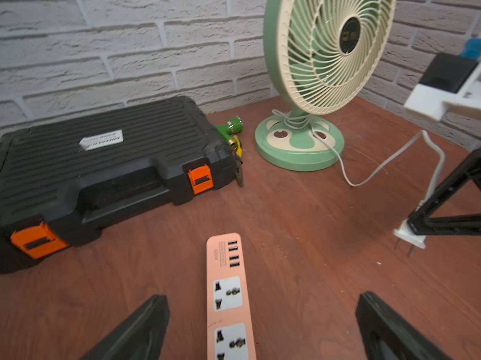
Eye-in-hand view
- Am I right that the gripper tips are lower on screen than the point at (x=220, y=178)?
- Yes.
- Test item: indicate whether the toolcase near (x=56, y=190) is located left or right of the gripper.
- My answer: left.
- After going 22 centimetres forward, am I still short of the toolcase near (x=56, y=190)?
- No.
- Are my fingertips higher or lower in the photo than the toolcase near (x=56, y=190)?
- In the photo, the fingertips appear lower than the toolcase near (x=56, y=190).
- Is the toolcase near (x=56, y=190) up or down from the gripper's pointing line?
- You'd move down.
